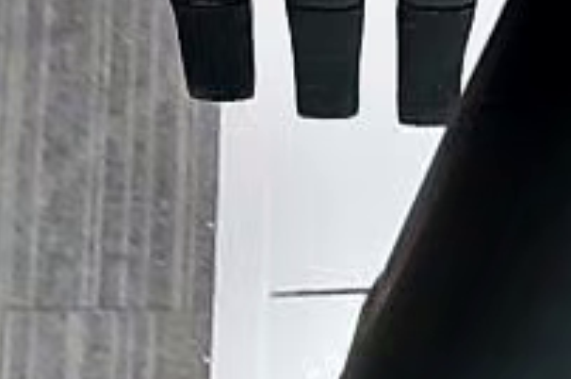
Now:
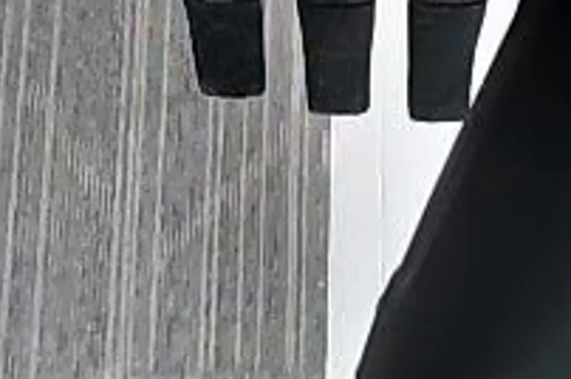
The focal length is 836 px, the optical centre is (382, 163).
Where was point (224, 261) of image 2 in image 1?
[110, 198]
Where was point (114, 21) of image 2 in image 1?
out of view
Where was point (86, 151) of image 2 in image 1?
out of view
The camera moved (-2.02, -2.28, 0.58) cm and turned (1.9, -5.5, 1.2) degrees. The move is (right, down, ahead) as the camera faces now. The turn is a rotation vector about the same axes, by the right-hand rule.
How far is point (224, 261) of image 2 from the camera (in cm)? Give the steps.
In image 1: (110, 198)
Lens distortion: small
With the camera's turn undone = (110, 198) rotated by (-1.9, 5.5, -1.2) degrees = (197, 229)
Parallax in y = 229 - 261 = -32 px
Pixels from centre = 229 - 163 = 66 px
Depth = (focal length * move down - pixels from centre * move ahead) / parallax = (836 * (-2.28) - 66 * 0.58) / (-32) = (-1906.08 - 38.28) / (-32) = -1944.36 / (-32) = 60.8 cm
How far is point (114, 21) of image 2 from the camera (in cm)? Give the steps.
In image 1: out of view, so can't triangulate
Depth ~ 61.3 cm
